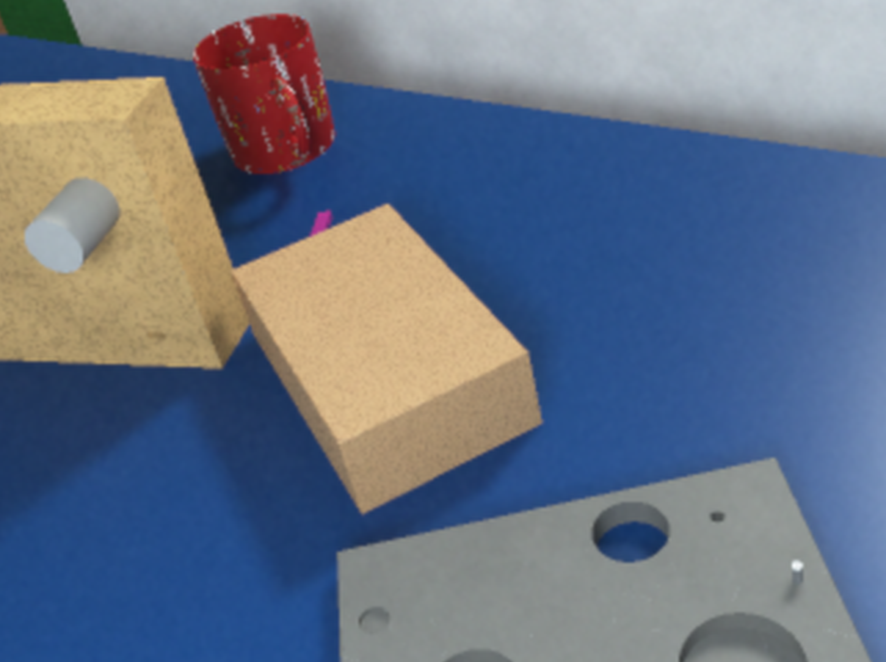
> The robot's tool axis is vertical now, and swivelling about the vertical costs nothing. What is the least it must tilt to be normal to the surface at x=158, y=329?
89 degrees
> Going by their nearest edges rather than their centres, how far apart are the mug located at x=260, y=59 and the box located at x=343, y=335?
138 millimetres
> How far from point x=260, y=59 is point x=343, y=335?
384 millimetres
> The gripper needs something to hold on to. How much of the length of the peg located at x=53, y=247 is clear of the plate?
43 millimetres
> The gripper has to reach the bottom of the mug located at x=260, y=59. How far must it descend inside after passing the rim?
92 millimetres
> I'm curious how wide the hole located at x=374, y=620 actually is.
15 millimetres
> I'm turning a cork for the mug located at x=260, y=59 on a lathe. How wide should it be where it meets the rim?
90 millimetres
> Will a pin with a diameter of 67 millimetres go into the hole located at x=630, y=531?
no
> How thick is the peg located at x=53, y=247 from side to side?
35 millimetres
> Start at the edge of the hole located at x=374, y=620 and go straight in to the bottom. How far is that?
3 millimetres
